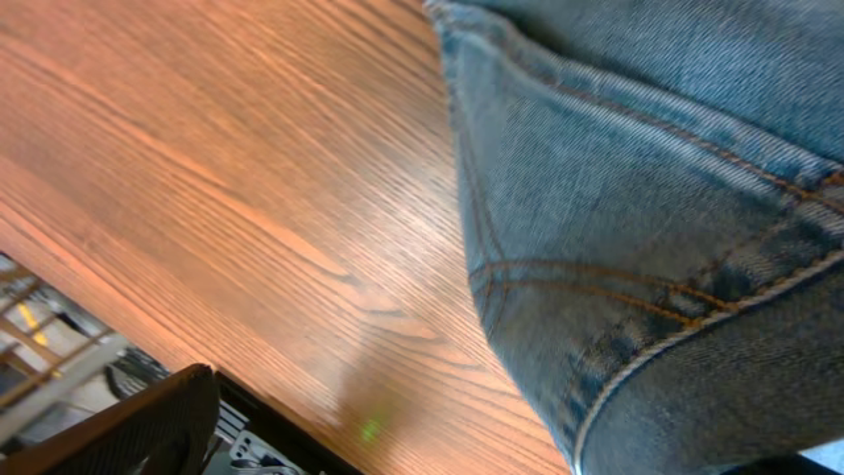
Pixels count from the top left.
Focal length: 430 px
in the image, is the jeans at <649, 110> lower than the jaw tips No.
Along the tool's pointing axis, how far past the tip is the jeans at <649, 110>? Ignoring sideways offset, the jeans at <649, 110> is ahead of the fingertips along the tool axis by 9.2 centimeters.
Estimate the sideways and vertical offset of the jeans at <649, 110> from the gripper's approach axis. Aligning the claw with the jeans at <649, 110> in gripper coordinates takes 8.4 centimeters to the right and 4.6 centimeters up.
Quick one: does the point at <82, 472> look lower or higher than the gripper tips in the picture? In the picture, the point at <82, 472> appears lower than the gripper tips.
